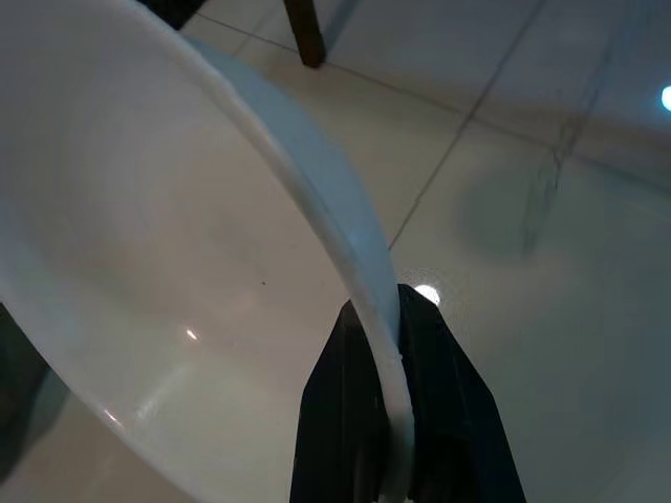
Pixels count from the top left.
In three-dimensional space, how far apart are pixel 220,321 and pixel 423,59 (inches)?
My estimate is 36.8 in.
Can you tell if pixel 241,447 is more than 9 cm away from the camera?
yes
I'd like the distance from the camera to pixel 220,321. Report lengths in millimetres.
The depth is 168 mm.
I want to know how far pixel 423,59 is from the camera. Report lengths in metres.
The camera is 0.952 m from pixel 423,59.
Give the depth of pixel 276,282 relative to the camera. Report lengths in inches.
Pixel 276,282 sits about 5.5 in away.
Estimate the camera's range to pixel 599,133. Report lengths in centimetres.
Pixel 599,133 sits about 85.0 cm away.
